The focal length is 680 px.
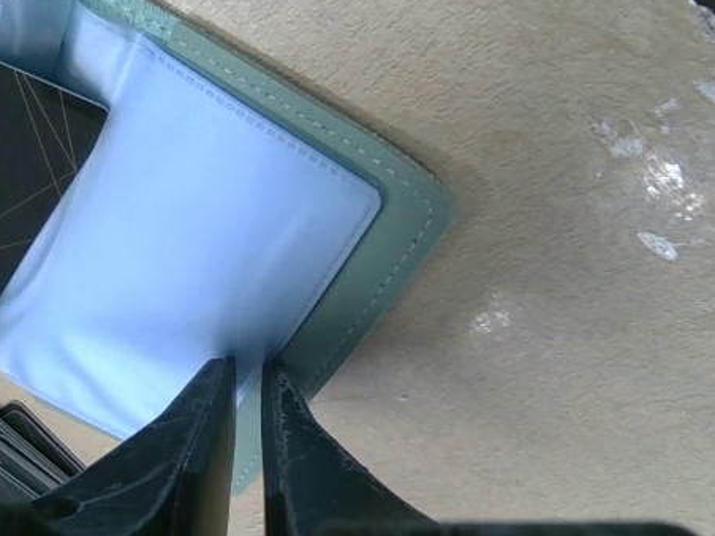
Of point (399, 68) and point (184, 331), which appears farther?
point (184, 331)

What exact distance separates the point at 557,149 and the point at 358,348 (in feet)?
0.186

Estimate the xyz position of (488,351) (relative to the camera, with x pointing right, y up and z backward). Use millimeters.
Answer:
(25, -17, -138)

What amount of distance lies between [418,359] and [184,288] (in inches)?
1.98

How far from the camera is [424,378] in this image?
144mm

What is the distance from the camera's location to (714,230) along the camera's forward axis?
11.7cm

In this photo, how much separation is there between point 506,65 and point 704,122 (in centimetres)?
3.1

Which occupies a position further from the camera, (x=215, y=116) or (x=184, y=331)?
(x=184, y=331)

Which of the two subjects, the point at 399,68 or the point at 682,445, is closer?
the point at 399,68

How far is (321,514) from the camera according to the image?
0.232ft

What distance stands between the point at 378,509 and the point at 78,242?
0.090m

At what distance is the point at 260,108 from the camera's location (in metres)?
0.116

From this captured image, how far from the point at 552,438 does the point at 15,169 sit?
12.0cm

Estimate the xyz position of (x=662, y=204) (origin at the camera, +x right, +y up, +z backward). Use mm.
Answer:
(49, 10, -116)

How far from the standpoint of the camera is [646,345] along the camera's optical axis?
0.130 m

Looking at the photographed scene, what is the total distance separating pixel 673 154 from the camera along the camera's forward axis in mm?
111

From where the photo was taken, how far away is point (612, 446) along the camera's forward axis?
0.472ft

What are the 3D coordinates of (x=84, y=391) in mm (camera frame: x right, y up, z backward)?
(-66, -30, -159)

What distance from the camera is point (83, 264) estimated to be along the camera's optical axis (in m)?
0.137

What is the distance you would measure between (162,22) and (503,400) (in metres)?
0.098

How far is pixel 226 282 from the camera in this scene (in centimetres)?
13.3
